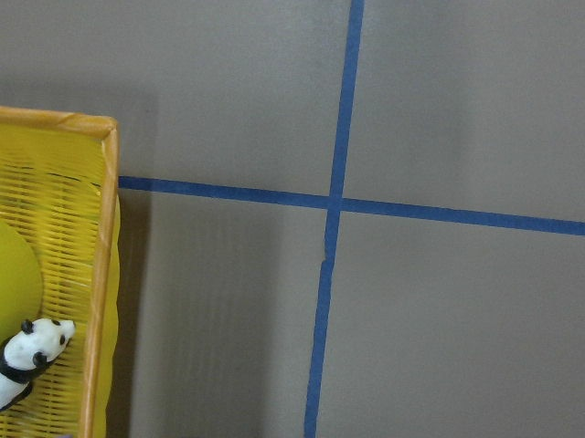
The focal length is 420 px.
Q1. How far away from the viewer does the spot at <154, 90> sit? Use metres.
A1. Its depth is about 0.335 m.

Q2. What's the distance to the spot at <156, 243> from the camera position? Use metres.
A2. That's 0.336 m.

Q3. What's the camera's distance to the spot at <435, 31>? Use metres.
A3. Roughly 0.320 m from the viewpoint.

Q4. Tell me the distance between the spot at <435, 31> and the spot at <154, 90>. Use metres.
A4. Around 0.222 m, point to point.

